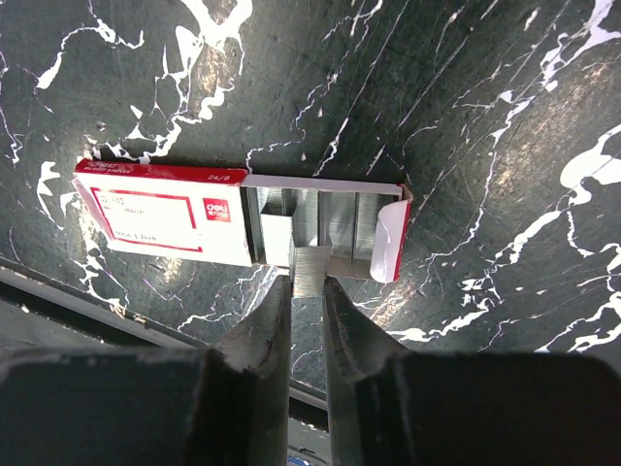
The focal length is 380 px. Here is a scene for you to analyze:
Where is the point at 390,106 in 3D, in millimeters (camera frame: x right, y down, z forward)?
(23, -40, 116)

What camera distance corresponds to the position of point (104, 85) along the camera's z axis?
0.429 feet

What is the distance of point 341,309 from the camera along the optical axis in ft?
0.35

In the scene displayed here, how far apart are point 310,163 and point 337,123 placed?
1.8 cm

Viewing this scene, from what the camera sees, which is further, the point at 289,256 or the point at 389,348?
the point at 289,256

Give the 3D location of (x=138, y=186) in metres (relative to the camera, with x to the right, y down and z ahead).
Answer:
(-0.066, -0.019, 0.141)

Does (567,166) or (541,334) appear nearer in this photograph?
(567,166)

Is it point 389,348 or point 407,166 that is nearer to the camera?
point 389,348

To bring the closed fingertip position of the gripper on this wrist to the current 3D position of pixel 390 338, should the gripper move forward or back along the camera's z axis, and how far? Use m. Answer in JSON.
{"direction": "back", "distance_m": 0.063}

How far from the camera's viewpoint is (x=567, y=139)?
0.11 metres

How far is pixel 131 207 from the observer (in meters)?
0.15

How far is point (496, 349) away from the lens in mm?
175

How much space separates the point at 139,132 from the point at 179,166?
0.061 feet

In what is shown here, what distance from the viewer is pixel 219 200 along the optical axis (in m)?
0.14

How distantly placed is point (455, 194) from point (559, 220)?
0.120ft

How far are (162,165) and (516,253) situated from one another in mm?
137

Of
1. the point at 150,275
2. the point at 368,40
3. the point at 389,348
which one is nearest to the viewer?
the point at 389,348

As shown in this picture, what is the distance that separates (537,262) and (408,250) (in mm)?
47

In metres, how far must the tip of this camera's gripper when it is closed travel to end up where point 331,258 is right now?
0.01

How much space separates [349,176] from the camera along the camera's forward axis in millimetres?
134

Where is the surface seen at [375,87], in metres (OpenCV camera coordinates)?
(0.018, -0.045, 0.114)

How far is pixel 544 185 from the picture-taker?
4.81 inches

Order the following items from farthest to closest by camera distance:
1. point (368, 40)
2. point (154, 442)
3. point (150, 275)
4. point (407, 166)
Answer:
1. point (150, 275)
2. point (407, 166)
3. point (368, 40)
4. point (154, 442)

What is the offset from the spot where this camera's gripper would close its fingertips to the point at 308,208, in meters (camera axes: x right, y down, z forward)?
(0.000, -0.030, -0.012)

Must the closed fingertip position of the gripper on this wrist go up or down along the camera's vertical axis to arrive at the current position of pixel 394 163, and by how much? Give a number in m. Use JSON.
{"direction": "up", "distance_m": 0.044}

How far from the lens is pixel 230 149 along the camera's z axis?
137 millimetres

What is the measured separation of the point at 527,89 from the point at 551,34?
0.01m
